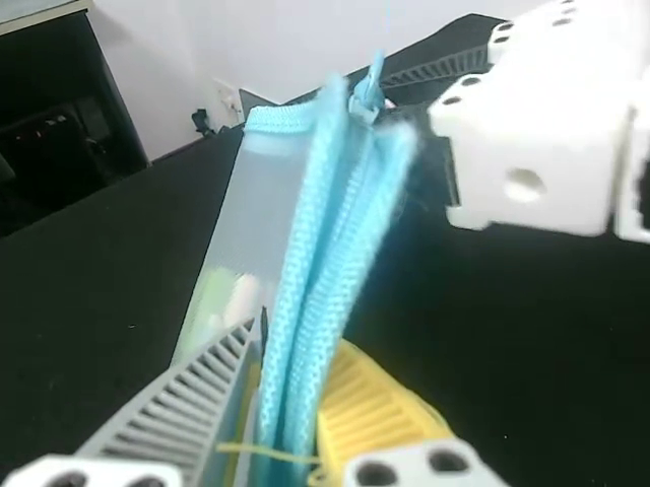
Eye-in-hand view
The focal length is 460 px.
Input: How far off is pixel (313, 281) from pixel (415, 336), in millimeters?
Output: about 198 mm
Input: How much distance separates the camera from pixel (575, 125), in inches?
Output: about 3.9 in
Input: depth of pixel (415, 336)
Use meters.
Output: about 0.281 m
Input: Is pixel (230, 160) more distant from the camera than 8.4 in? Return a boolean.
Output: true
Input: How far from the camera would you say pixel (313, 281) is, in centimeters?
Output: about 10.0 cm
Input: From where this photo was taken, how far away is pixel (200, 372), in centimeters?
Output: about 9.9 cm
